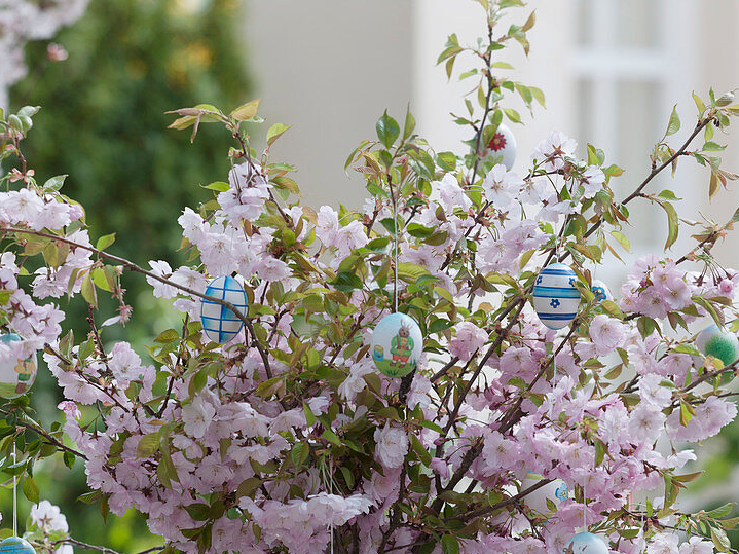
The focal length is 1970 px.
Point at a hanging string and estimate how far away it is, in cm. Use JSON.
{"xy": [13, 496], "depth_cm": 174.3}
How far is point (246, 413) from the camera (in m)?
1.540
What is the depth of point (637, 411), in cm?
152.8
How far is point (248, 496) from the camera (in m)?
1.571
